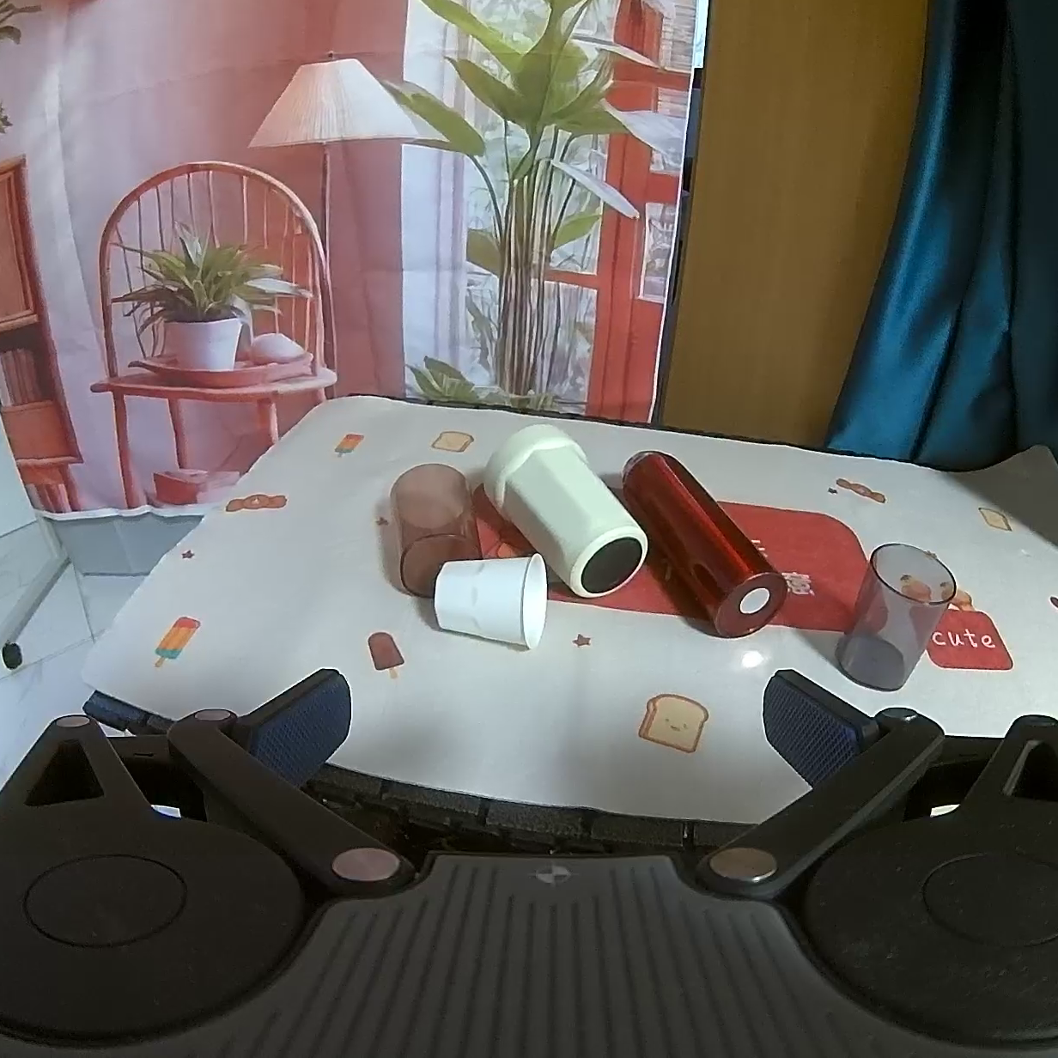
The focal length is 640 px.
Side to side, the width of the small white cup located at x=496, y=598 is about 0.054 m.
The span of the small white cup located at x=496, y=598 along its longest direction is 0.079 m.
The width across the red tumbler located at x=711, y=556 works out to 0.062 m.
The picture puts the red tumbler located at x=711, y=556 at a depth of 0.478 m.
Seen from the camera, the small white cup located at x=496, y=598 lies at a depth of 0.420 m.
